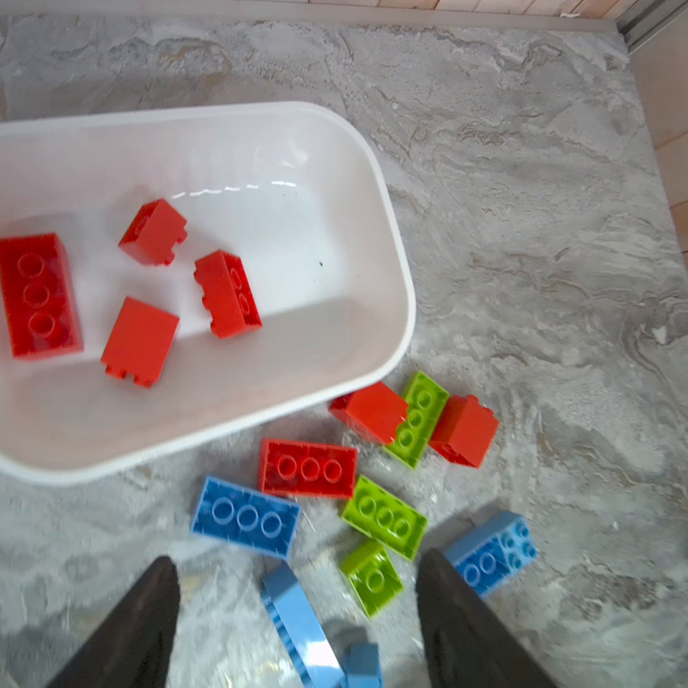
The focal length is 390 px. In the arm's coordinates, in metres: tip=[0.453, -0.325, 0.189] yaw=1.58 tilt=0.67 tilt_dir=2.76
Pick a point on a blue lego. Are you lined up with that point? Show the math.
Blue lego: pixel (245, 517)
Where the gripper would land, going straight down: (221, 482)
Offset right in the picture ~ 0.016 m
Offset up in the picture ~ -0.021 m
Picture right, in the arm's axes = (cos(yaw), sin(yaw)) = (cos(1.58), sin(1.58)) = (-0.009, 1.000)
Picture up, in the arm's axes = (-sin(yaw), cos(yaw)) = (-1.000, -0.009)
Move = offset right * picture right + offset up * picture up = 0.016 * (-0.009, 1.000) + (-0.021) * (-1.000, -0.009) = (0.021, 0.016) m
Target = tip + move = (0.453, -0.325) + (0.021, 0.016) = (0.474, -0.309) m
Distance to move = sqrt(0.021**2 + 0.016**2) = 0.026 m
Lined up (within 0.02 m)? 0.026 >= 0.02, so no
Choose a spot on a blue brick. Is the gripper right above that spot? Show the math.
Blue brick: pixel (493, 550)
Where the gripper would land, going straight down: (221, 482)
Offset right in the picture ~ 0.210 m
Offset up in the picture ~ -0.060 m
Picture right, in the arm's axes = (cos(yaw), sin(yaw)) = (cos(1.58), sin(1.58)) = (-0.009, 1.000)
Picture up, in the arm's axes = (-sin(yaw), cos(yaw)) = (-1.000, -0.009)
Move = offset right * picture right + offset up * picture up = 0.210 * (-0.009, 1.000) + (-0.060) * (-1.000, -0.009) = (0.058, 0.211) m
Target = tip + move = (0.453, -0.325) + (0.058, 0.211) = (0.511, -0.114) m
Distance to move = sqrt(0.058**2 + 0.211**2) = 0.219 m
Lined up (within 0.02 m)? 0.219 >= 0.02, so no
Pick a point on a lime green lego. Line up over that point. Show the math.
Lime green lego: pixel (374, 512)
Where the gripper would land, going straight down: (221, 482)
Offset right in the picture ~ 0.112 m
Offset up in the picture ~ -0.027 m
Picture right, in the arm's axes = (cos(yaw), sin(yaw)) = (cos(1.58), sin(1.58)) = (-0.009, 1.000)
Picture up, in the arm's axes = (-sin(yaw), cos(yaw)) = (-1.000, -0.009)
Move = offset right * picture right + offset up * picture up = 0.112 * (-0.009, 1.000) + (-0.027) * (-1.000, -0.009) = (0.026, 0.112) m
Target = tip + move = (0.453, -0.325) + (0.026, 0.112) = (0.479, -0.213) m
Distance to move = sqrt(0.026**2 + 0.112**2) = 0.115 m
Lined up already (within 0.02 m)? 0.115 >= 0.02, so no
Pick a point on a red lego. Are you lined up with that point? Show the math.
Red lego: pixel (34, 273)
Where the gripper would land, going straight down: (221, 482)
Offset right in the picture ~ -0.106 m
Offset up in the picture ~ 0.113 m
Picture right, in the arm's axes = (cos(yaw), sin(yaw)) = (cos(1.58), sin(1.58)) = (-0.009, 1.000)
Picture up, in the arm's axes = (-sin(yaw), cos(yaw)) = (-1.000, -0.009)
Move = offset right * picture right + offset up * picture up = -0.106 * (-0.009, 1.000) + 0.113 * (-1.000, -0.009) = (-0.112, -0.107) m
Target = tip + move = (0.453, -0.325) + (-0.112, -0.107) = (0.341, -0.432) m
Distance to move = sqrt((-0.112)**2 + (-0.107)**2) = 0.155 m
Lined up (within 0.02 m)? 0.155 >= 0.02, so no
